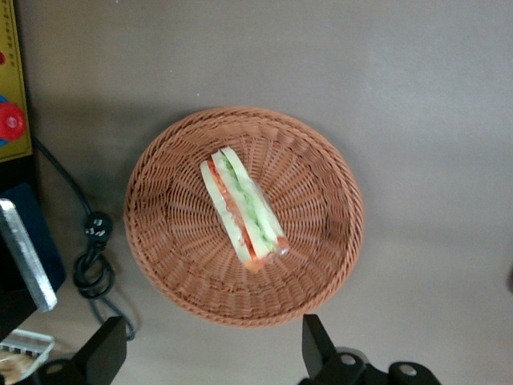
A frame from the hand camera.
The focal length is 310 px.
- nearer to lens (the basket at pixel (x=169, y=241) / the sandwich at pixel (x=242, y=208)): sandwich
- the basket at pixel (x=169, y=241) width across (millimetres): 294
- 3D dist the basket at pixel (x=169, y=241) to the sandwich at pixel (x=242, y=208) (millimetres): 160
